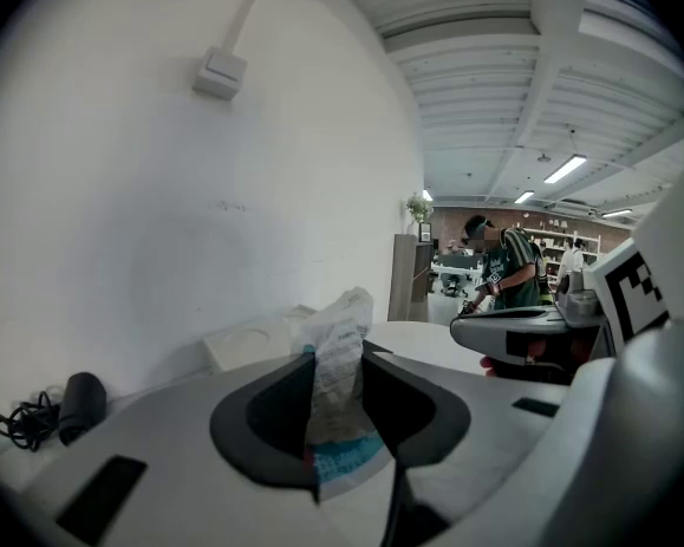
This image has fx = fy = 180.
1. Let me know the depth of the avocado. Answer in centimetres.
Not in the image.
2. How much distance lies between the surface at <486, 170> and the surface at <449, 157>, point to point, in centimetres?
96.1
